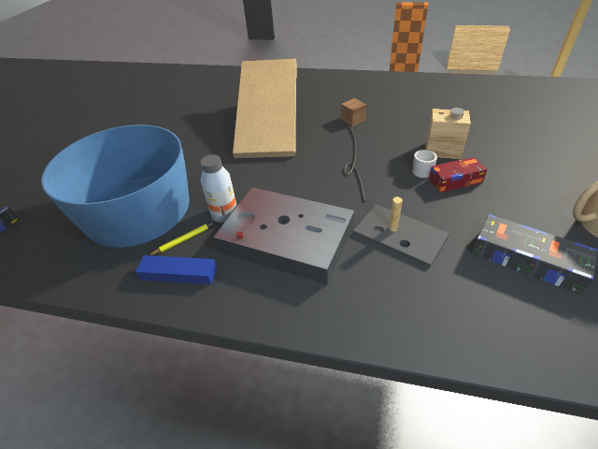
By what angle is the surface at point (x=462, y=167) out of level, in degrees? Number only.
0

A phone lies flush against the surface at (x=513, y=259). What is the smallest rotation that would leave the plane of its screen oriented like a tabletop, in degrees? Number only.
90

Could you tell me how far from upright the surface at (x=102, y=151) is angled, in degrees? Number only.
7

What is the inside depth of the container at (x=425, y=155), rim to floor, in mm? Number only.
28

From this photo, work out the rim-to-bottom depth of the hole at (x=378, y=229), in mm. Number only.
4

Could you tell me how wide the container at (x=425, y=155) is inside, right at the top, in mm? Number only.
32

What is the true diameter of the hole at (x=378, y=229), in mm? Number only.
16

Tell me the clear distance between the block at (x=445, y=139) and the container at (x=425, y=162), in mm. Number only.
32

